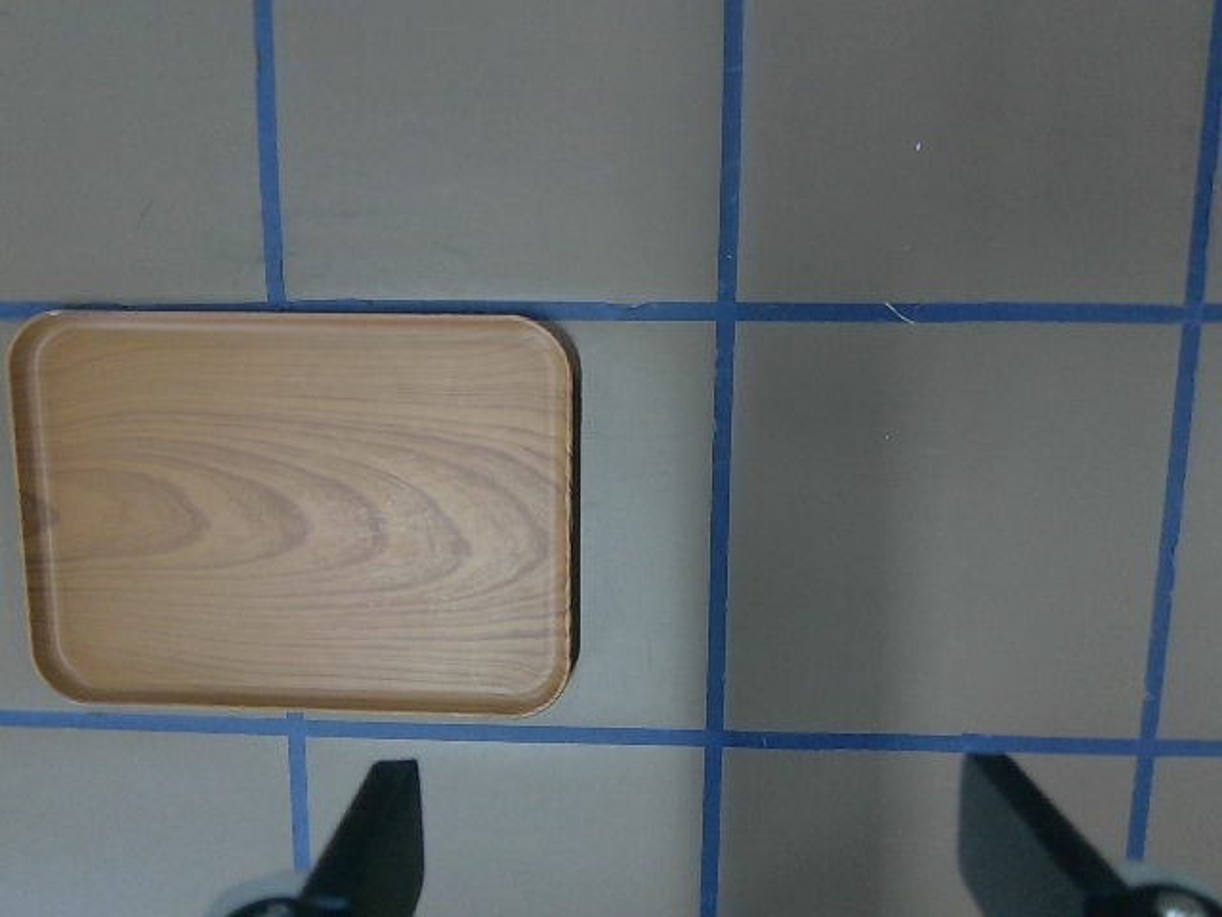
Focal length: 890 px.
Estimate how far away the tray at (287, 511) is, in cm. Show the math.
Real size ≈ 31.0 cm
Edges: (22, 509), (571, 516)
Apparent size = √((571 − 22)² + (516 − 509)²) = 549 px
Distance = focal length × real size ÷ apparent size = 890 × 31.0 ÷ 549 = 50.3 cm
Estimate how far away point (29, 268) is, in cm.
48.1
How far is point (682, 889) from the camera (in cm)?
51.9
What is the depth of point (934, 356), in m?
0.469
